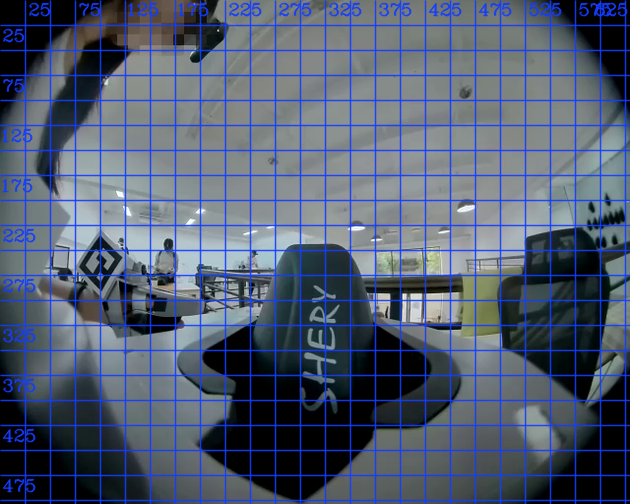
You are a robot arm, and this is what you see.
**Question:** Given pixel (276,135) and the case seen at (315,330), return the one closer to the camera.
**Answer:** The case seen at (315,330) is the nearer one.

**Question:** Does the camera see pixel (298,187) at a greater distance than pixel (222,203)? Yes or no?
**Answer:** Yes.

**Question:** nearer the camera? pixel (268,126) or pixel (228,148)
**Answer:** Should be pixel (268,126).

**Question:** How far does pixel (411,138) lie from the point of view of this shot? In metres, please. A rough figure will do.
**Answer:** Roughly 2.5 m.

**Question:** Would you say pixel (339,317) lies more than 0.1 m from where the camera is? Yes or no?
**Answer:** No.

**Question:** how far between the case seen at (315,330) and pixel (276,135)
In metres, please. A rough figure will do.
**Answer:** Roughly 3.5 m in a straight line.

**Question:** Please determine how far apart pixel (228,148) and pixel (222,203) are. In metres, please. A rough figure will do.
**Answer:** roughly 1.3 m

